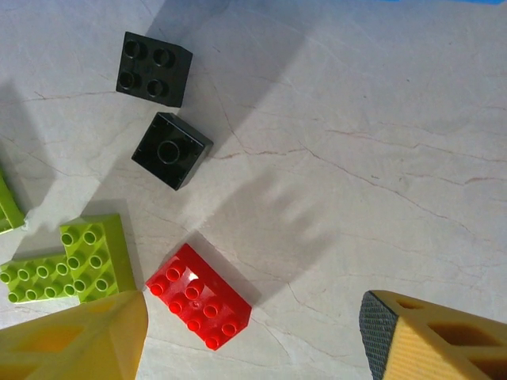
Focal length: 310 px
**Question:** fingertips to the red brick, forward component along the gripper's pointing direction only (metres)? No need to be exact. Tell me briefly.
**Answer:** Roughly 0.08 metres ahead of the tips.

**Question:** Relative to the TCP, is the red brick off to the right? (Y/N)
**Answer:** N.

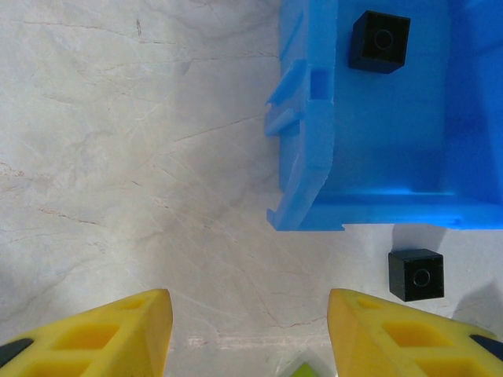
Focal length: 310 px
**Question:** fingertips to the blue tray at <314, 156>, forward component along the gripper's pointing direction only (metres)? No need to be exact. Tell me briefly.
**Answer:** Roughly 0.04 metres ahead of the tips.

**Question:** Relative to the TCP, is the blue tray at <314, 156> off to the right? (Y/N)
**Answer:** Y.

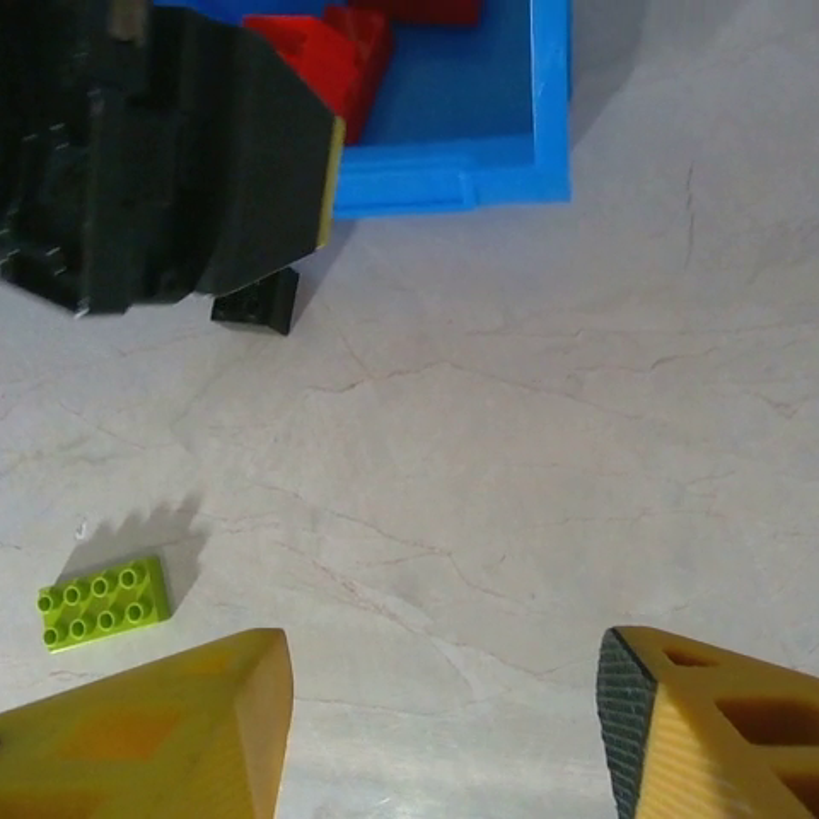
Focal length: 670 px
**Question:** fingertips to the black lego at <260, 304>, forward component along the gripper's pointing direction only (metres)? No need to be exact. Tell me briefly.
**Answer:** Roughly 0.23 metres ahead of the tips.

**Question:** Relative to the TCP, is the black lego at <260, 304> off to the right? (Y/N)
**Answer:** N.

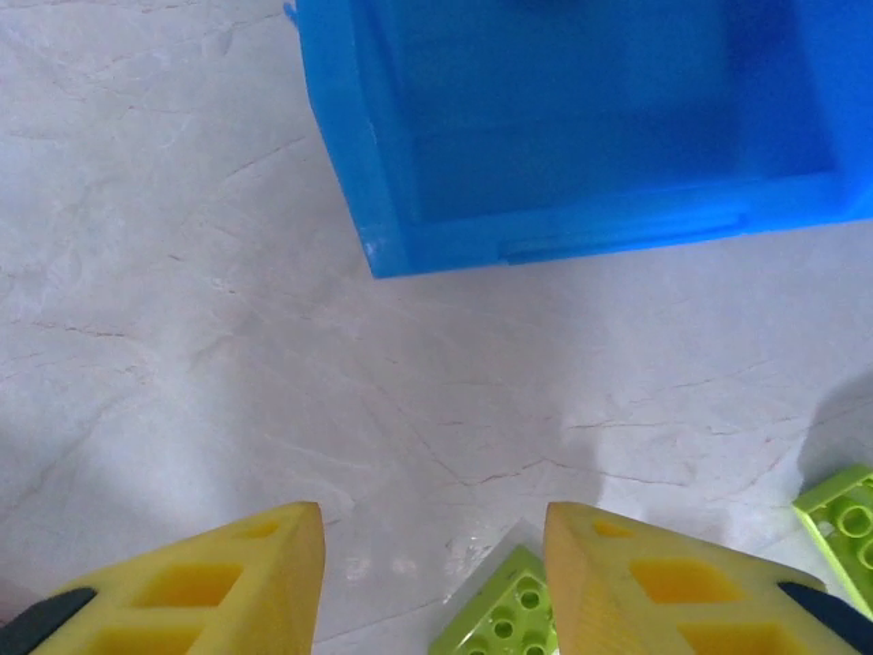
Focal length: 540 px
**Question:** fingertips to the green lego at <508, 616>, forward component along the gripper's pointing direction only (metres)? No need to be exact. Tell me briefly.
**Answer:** Roughly 0.07 metres ahead of the tips.

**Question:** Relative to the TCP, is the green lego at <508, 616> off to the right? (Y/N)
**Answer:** Y.

